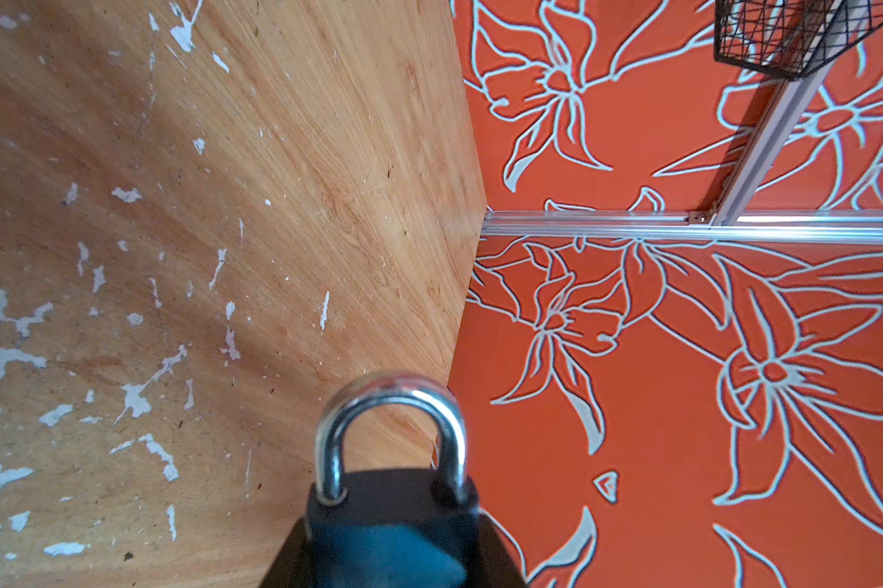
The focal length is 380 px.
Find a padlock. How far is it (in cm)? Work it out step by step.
Pixel: (389, 521)
Opposite edges: (307, 504), (478, 504)
Size in pixels = 478 - 307 = 171 px
Actual size ≈ 3.7 cm
Depth = focal length · actual size / size in pixels = 380 · 3.7 / 171 = 8.2 cm
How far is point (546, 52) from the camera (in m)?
0.505
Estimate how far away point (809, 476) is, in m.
0.487
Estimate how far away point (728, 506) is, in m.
0.504
